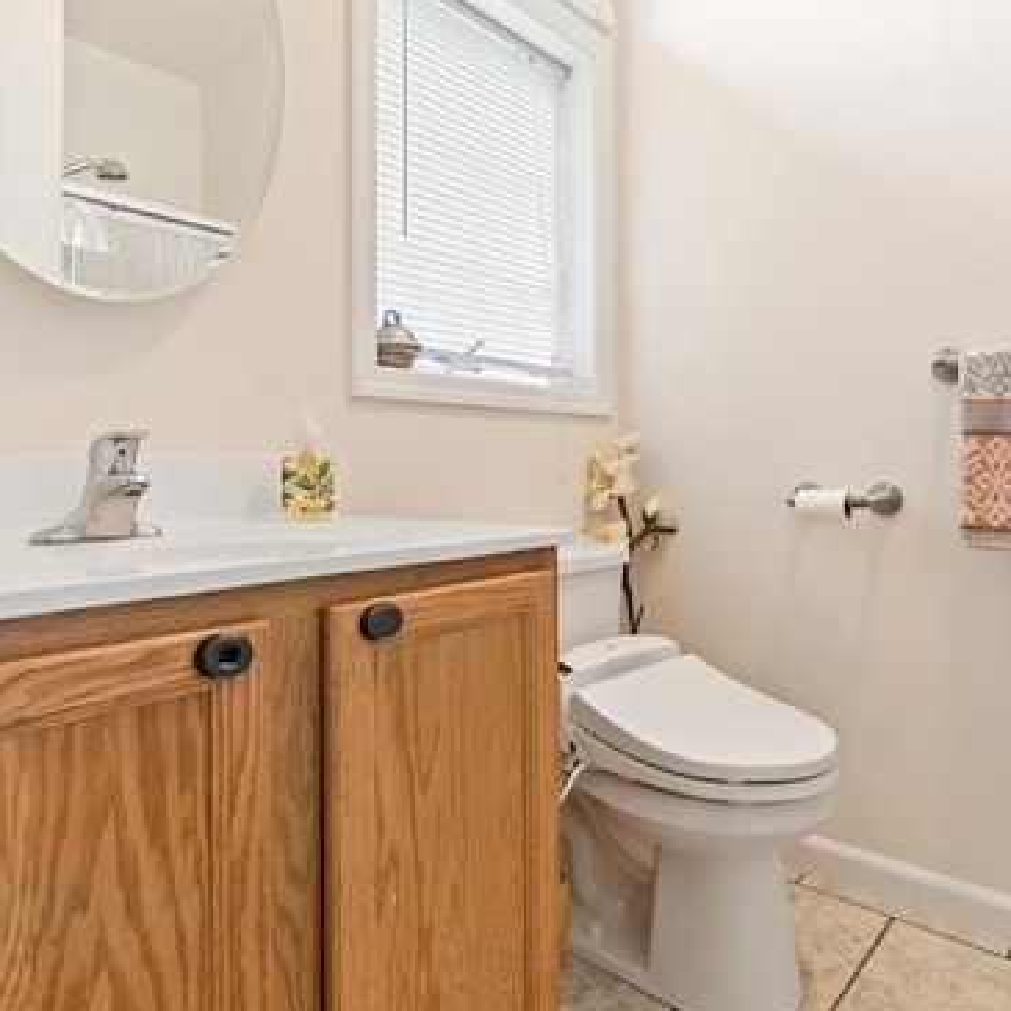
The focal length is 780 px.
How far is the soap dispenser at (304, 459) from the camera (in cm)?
122.2
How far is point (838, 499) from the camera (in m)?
1.572
